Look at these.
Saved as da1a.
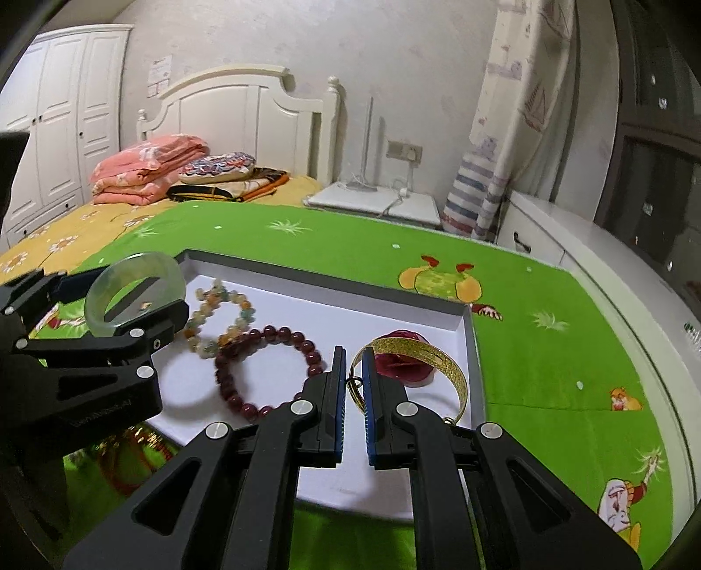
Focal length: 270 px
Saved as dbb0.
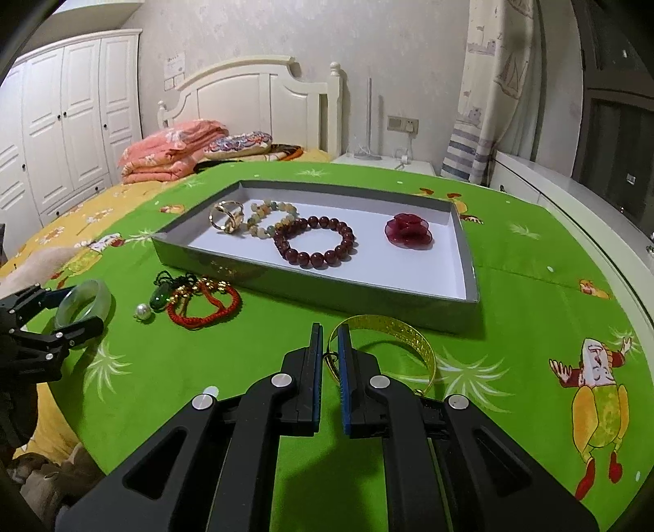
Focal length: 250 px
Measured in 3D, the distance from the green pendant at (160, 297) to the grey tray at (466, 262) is 25.6 cm.
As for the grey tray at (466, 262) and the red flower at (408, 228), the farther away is the red flower.
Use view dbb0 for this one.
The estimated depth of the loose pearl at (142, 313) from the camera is 16.2 cm.
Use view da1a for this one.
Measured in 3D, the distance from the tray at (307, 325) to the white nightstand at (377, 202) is 94.0 cm.
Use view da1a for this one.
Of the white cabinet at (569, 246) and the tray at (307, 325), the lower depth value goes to the tray.
